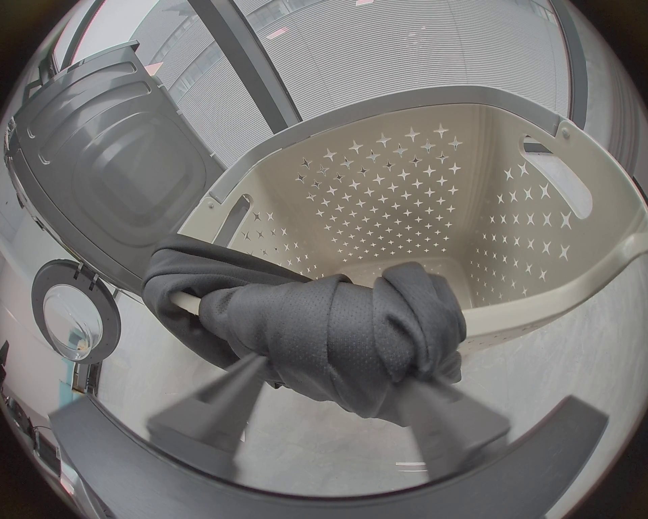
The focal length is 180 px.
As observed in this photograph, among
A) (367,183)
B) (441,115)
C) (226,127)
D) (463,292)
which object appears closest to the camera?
(441,115)

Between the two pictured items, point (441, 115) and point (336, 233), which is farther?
point (336, 233)

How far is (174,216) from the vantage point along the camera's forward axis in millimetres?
296

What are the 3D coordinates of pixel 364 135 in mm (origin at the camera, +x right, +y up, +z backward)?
(54, 167, -205)

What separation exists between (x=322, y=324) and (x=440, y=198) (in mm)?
298

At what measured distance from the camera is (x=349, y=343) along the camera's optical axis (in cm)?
6.0

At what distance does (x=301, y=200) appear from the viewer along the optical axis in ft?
1.000

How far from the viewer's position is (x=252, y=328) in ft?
0.244

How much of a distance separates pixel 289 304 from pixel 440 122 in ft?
0.883

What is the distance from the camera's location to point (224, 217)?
0.203 metres

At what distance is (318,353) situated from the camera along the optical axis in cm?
6.2

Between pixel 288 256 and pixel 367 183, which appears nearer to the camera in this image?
pixel 367 183

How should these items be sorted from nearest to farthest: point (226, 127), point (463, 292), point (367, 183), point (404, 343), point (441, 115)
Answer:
point (404, 343) → point (441, 115) → point (367, 183) → point (463, 292) → point (226, 127)

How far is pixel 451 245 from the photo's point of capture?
32.2 centimetres

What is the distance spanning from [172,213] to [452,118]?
50.7 centimetres

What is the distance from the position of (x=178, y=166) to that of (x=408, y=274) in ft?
1.577

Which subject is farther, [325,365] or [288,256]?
[288,256]

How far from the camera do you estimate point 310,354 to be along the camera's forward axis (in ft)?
0.207

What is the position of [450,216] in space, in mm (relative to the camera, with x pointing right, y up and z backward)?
(228, 77, -271)

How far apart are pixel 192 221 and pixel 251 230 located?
0.088 meters

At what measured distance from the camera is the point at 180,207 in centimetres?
30.8

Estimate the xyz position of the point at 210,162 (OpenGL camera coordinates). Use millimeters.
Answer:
(-303, 255, -378)

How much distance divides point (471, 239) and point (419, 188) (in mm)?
146
